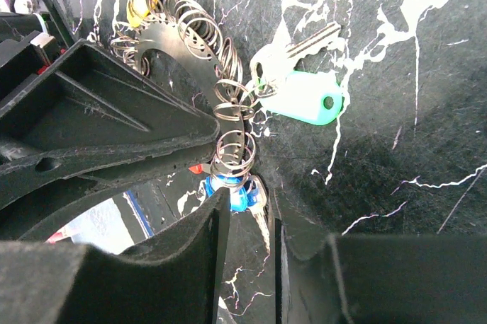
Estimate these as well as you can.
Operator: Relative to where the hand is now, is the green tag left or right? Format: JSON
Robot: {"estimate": "right"}
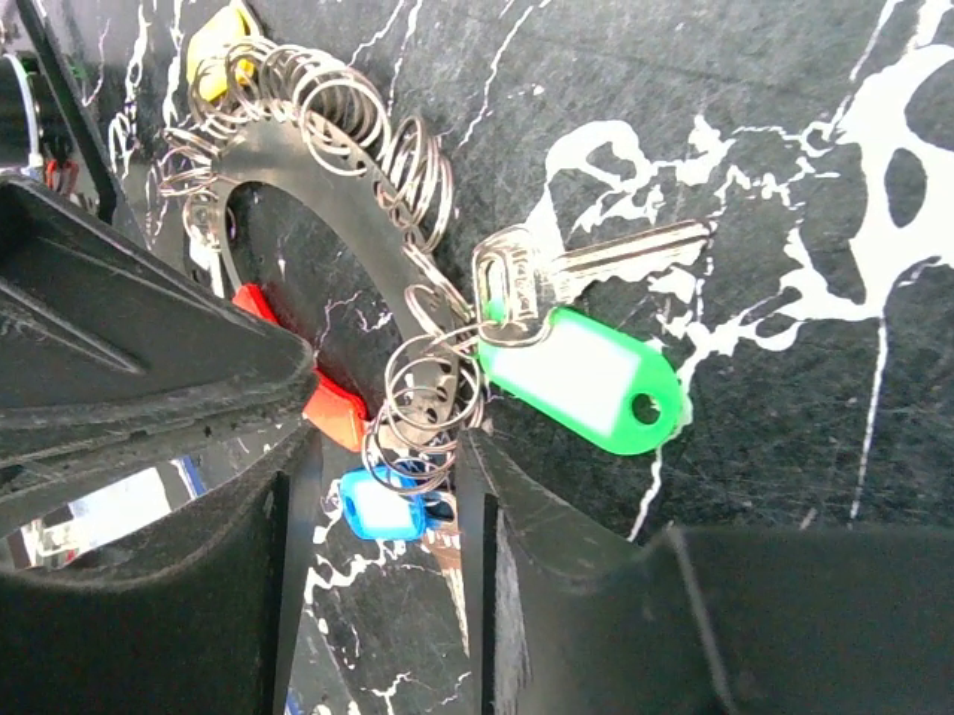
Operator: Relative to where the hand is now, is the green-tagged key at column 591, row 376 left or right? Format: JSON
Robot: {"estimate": "right"}
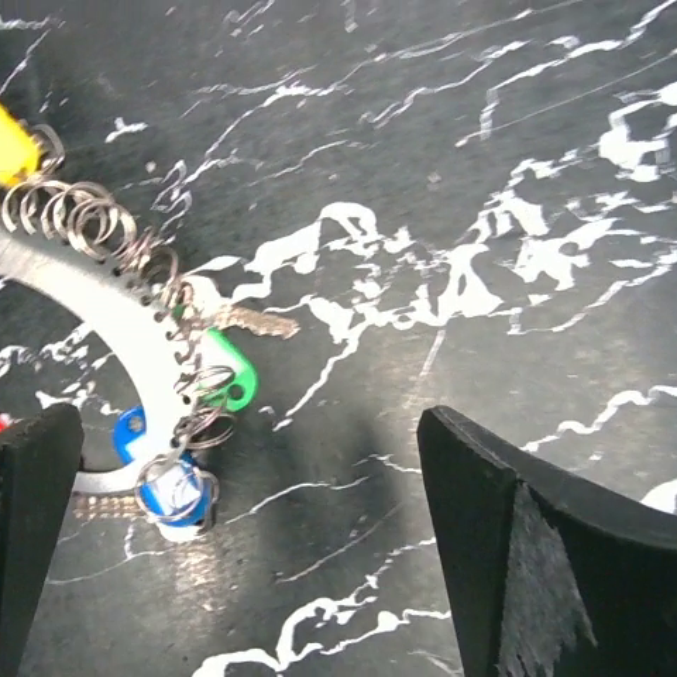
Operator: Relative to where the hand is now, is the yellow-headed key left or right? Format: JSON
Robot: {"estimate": "left"}
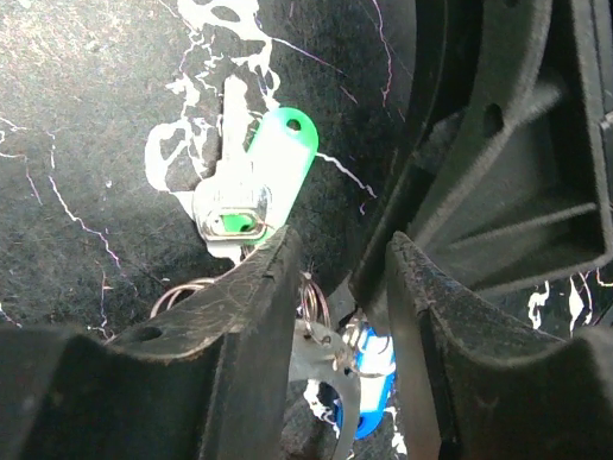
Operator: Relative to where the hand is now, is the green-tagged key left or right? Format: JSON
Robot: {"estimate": "left"}
